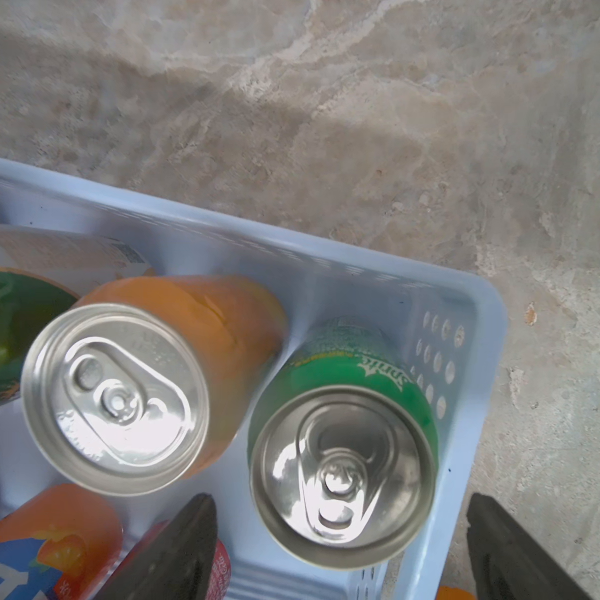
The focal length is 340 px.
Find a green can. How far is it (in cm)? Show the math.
Position in the image: (343, 444)
Edges: (248, 444), (437, 444)
Size in pixels = 437 − 248 = 189 px
True size ≈ 5.6 cm
Distance from the camera = focal length × true size ÷ size in pixels = 340 × 5.6 ÷ 189 = 10.1 cm
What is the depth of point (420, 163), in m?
0.199
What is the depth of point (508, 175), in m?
0.198
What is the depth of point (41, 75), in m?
0.197
